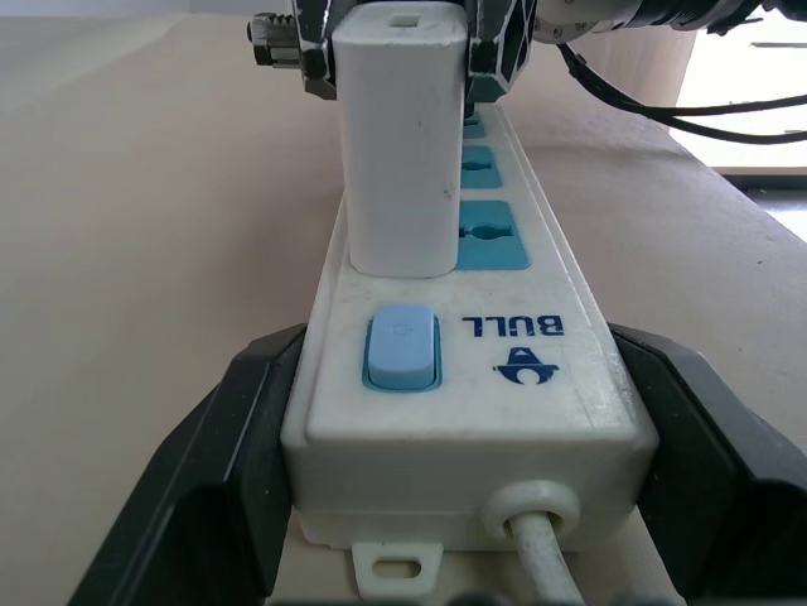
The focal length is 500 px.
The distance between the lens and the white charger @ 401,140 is 86 millimeters.
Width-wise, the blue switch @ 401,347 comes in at 12 millimeters.
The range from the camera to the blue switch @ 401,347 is 83 millimeters.
